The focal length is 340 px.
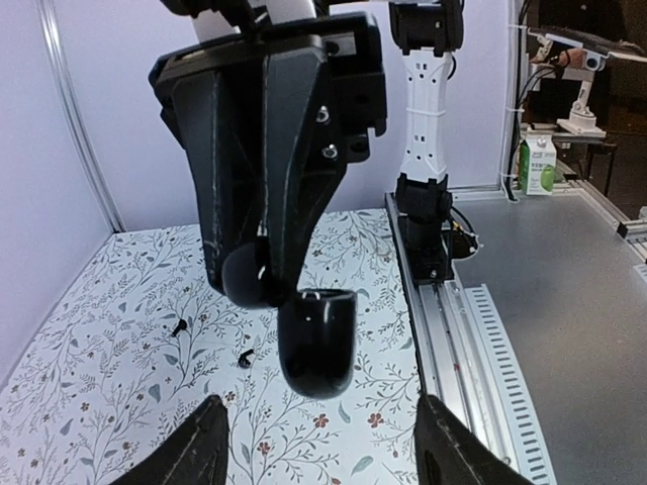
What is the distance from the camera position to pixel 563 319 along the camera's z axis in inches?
16.43

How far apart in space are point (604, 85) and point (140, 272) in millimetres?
1673

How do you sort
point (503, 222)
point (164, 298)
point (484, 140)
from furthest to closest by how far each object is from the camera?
point (484, 140) > point (503, 222) > point (164, 298)

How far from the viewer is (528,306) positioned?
45.2 centimetres

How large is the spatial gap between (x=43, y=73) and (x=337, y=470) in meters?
0.969

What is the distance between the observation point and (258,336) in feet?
1.585

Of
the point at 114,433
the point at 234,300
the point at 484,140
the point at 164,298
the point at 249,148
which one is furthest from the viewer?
the point at 484,140

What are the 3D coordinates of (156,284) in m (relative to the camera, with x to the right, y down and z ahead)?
(-0.318, 0.090, 0.613)

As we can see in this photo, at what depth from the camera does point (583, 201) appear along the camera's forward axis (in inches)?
26.19

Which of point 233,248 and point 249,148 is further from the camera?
point 249,148

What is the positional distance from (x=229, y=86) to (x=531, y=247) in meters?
0.620

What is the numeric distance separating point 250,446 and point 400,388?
0.631 ft

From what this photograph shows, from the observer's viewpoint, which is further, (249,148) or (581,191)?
(581,191)

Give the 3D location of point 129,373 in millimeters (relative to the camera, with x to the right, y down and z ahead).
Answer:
(-287, 204, 438)

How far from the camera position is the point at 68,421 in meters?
0.361

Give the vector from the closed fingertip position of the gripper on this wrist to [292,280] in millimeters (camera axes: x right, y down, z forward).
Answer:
(-9, -39, 7)

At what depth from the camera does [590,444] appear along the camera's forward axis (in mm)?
260

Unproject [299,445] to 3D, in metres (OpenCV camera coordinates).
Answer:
(-0.023, 0.233, 0.340)

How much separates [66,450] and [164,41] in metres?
0.766

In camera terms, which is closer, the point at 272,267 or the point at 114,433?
the point at 272,267

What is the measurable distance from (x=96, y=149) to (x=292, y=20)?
0.859 m

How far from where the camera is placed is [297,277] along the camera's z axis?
0.104 metres

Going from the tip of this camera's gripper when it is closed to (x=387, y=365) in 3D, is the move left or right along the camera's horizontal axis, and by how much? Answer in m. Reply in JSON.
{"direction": "right", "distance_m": 0.086}

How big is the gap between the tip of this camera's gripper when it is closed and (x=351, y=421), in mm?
311

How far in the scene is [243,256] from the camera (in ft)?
0.310

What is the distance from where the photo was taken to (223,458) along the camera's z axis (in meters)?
0.087

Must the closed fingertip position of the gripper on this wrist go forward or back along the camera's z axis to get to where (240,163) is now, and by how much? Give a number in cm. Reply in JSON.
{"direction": "forward", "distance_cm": 2.9}
